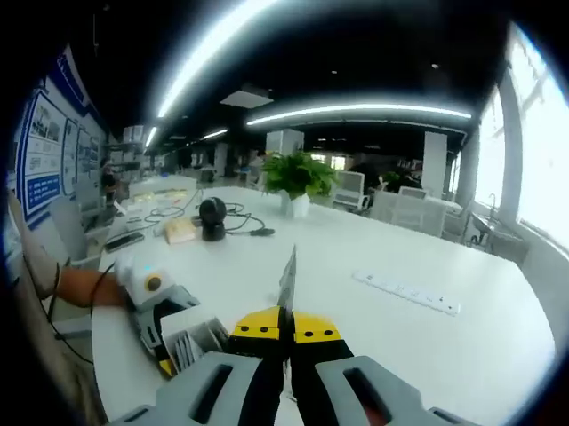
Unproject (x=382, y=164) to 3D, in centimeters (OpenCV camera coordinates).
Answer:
(228.2, -139.6, 432.7)

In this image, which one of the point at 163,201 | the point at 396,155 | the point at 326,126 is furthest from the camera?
the point at 326,126

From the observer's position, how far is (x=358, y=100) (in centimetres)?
306.1

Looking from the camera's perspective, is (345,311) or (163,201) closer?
(345,311)

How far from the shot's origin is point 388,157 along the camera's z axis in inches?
165.69

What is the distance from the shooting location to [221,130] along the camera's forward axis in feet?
15.565

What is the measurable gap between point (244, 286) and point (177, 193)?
4.189 feet

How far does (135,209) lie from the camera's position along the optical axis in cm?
58.1

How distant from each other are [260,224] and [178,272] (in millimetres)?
440

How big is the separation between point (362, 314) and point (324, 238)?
39.8 centimetres

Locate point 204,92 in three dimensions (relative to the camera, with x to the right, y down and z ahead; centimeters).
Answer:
(-184.3, -259.1, 289.6)

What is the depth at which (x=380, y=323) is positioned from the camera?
0.282m

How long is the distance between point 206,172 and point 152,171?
65.55 inches

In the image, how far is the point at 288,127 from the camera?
501.6 cm

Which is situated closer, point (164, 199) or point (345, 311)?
point (345, 311)

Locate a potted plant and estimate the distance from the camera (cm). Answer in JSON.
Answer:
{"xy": [296, 181], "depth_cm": 81.5}

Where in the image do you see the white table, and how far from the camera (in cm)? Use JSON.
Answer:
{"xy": [427, 338], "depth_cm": 22.2}

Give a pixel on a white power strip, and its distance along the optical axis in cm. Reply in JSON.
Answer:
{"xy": [406, 293], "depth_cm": 36.4}

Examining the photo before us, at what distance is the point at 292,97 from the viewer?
3381 mm

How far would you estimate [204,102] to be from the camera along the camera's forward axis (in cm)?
330.8
